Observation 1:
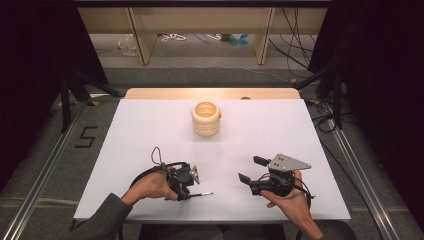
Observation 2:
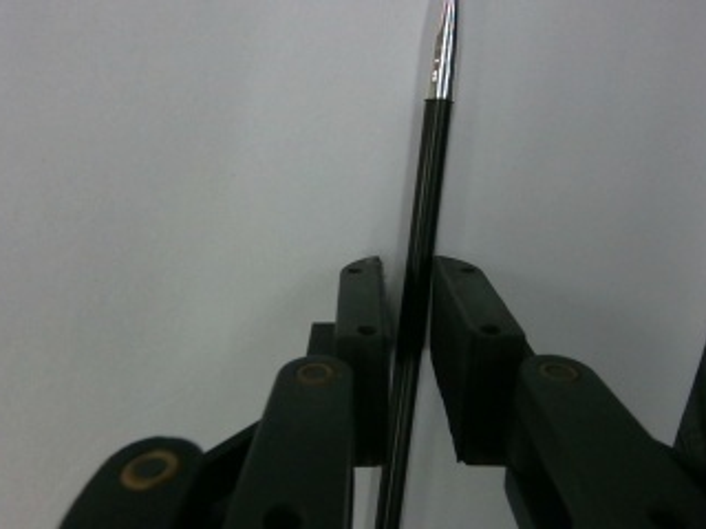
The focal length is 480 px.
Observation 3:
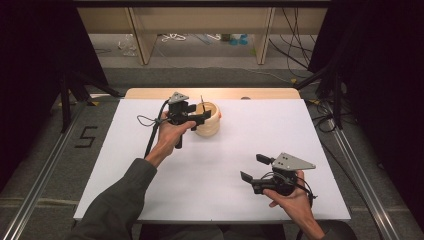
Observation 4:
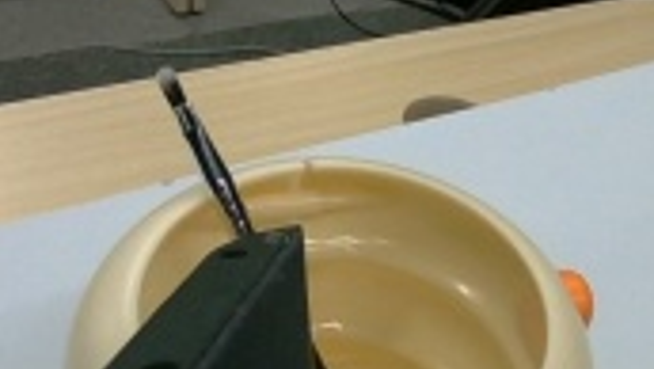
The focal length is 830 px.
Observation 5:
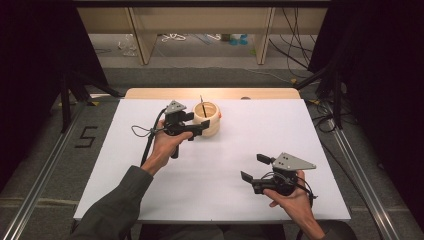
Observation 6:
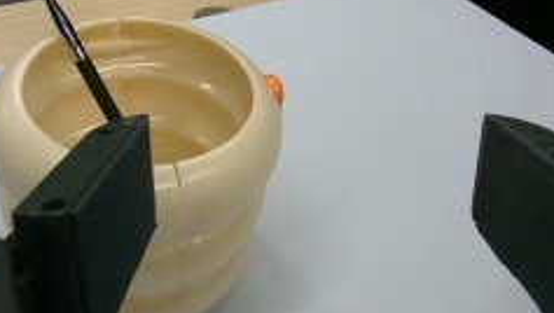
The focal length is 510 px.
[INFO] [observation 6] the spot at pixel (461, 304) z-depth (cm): 26.5
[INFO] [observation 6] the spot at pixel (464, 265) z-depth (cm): 28.2
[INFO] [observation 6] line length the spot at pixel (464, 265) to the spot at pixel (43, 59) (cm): 23.2
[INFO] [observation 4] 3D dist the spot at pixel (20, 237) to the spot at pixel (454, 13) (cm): 164.4
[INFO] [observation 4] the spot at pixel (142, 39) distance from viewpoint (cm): 175.6
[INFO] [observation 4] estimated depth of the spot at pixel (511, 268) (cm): 18.6
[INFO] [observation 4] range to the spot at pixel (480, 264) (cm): 19.8
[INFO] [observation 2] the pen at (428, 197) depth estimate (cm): 11.1
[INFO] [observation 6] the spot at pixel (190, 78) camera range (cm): 22.9
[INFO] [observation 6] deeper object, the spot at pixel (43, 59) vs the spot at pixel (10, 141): spot at pixel (43, 59)
